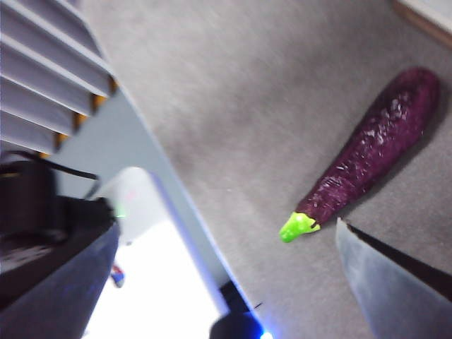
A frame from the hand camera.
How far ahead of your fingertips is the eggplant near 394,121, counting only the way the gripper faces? ~11.8 centimetres
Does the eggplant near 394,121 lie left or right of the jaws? right
